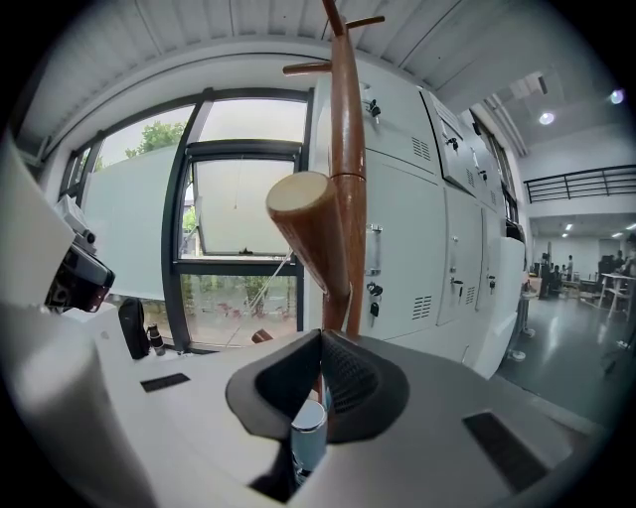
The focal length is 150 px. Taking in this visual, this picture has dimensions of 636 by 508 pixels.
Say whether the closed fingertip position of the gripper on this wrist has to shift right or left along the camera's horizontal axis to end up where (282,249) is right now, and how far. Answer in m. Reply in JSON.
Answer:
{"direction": "left", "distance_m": 0.323}

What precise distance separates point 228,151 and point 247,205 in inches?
17.06

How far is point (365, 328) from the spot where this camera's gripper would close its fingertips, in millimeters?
240

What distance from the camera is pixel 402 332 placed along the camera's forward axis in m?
0.340

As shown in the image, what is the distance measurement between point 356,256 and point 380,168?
0.299 m

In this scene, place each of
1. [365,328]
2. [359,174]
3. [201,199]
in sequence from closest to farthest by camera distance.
[359,174]
[365,328]
[201,199]

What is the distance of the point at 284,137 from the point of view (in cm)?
101.0

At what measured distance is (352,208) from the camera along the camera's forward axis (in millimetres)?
109

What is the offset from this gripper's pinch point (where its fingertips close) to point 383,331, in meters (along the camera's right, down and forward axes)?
(0.155, 0.131, 0.216)

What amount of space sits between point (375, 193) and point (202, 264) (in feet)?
3.584

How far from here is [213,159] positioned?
2.819ft

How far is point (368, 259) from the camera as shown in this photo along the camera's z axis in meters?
0.303

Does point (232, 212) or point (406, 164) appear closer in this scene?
point (406, 164)

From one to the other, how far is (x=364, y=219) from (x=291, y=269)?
0.918 m

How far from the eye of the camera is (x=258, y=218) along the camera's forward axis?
1132mm

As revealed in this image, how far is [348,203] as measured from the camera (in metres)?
0.109

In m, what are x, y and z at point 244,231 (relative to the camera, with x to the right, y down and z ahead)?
(-0.624, -0.193, 1.151)

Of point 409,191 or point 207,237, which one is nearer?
point 409,191

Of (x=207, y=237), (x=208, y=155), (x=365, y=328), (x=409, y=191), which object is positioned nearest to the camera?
(x=365, y=328)

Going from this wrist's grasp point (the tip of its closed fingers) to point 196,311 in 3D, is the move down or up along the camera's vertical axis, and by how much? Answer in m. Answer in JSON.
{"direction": "down", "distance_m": 0.390}

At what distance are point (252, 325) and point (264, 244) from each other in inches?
26.67

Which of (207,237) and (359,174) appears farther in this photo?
(207,237)

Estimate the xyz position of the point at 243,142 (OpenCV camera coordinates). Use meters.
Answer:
(-0.543, -0.797, 0.847)

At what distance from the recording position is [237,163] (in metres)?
0.936

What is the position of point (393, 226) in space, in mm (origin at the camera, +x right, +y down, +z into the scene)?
(160, -63, 315)

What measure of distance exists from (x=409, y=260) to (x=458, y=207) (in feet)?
0.957

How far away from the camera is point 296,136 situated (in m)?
1.026
